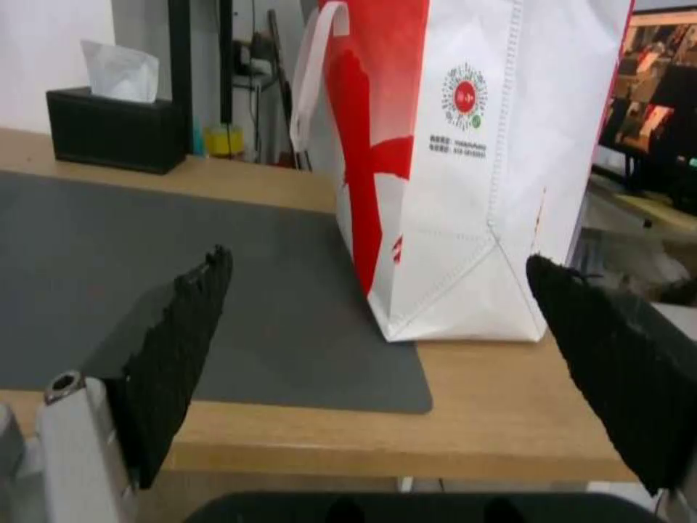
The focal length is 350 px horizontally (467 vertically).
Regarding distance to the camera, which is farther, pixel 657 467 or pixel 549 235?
pixel 549 235

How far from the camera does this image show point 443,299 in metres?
0.365

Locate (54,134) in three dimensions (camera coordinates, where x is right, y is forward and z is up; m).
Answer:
(-0.540, 0.638, 0.171)

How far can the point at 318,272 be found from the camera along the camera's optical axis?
0.475 meters

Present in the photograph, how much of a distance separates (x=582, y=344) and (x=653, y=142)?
1.377 m

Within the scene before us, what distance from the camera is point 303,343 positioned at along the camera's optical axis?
0.362m

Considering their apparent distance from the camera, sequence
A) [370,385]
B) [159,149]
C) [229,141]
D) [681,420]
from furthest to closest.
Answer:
[229,141] > [159,149] > [370,385] > [681,420]

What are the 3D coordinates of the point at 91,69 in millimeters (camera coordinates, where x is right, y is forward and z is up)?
(-486, 657, 268)

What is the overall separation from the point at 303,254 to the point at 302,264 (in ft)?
0.083

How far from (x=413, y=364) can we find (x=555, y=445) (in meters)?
0.136

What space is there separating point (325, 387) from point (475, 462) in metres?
0.138

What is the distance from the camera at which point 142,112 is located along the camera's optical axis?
0.650m

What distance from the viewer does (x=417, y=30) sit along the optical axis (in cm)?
30.6

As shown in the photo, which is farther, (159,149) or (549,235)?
(159,149)

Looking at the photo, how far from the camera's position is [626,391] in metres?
0.083

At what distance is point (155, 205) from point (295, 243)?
0.794 ft

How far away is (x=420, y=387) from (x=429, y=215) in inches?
4.91

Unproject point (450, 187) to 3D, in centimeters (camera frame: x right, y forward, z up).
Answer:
(9.6, 33.5, 5.1)

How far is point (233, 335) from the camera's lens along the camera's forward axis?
35.7cm

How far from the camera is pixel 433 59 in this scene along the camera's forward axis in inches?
12.19

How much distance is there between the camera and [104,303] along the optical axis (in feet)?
1.204

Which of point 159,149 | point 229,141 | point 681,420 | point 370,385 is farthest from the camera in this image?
point 229,141

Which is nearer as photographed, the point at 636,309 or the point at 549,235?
the point at 636,309
